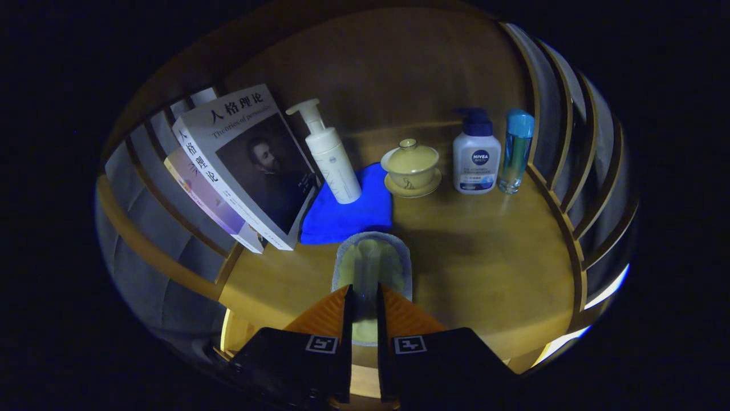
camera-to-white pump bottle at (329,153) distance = 0.21 meters
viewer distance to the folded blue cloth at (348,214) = 0.25 meters
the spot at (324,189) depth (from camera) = 0.31 meters
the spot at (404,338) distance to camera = 0.06 meters
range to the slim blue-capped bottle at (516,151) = 0.17 meters
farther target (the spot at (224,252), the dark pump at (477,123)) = the spot at (224,252)
